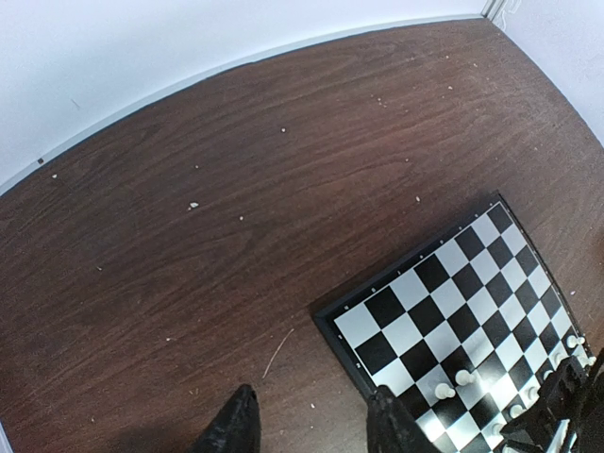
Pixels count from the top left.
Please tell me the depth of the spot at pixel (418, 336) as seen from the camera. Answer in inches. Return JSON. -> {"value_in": 11}
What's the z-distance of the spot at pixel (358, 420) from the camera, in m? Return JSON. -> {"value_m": 0.27}
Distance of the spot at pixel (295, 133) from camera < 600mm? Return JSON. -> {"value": true}
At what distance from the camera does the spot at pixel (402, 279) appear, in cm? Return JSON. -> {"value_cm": 30}
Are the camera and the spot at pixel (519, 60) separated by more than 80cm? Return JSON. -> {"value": false}
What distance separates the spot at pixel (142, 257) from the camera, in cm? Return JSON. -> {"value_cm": 30}
